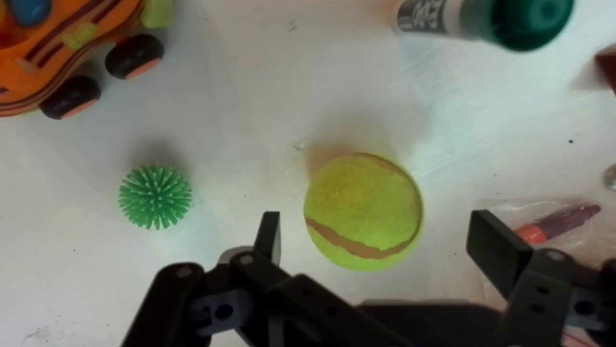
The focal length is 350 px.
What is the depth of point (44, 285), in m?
0.253
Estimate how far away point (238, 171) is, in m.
0.213
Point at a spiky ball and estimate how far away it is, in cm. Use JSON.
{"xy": [155, 197], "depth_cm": 19.4}
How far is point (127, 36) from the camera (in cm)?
16.0
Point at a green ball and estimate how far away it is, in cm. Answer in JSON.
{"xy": [363, 212], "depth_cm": 15.7}
